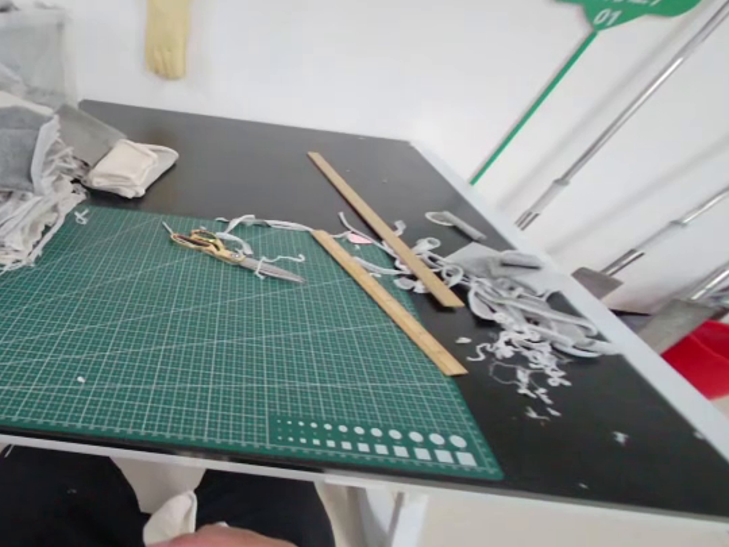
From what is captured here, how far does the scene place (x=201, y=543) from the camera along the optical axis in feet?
0.533

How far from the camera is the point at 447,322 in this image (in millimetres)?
595

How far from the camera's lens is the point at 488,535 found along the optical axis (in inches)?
39.51

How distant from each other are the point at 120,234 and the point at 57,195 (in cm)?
13.9

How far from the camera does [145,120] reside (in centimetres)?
116.6

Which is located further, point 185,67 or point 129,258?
point 185,67

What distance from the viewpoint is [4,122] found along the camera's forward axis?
1.184ft

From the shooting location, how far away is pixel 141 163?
0.642 m

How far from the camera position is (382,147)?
1.281 m

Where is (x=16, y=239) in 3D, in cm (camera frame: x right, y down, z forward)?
(-41.1, -6.3, 40.4)

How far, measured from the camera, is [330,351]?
450 mm

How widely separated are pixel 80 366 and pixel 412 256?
20.70 inches

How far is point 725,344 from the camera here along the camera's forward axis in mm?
2197

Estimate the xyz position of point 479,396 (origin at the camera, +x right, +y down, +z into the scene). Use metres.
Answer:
(0.106, 0.164, 0.478)

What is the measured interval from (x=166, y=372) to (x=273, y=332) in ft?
0.444

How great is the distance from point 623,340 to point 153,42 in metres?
1.265

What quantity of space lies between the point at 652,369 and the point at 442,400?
0.317 meters

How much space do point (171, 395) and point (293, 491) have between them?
0.248m

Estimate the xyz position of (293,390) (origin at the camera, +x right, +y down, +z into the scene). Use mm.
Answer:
(-62, 143, 381)
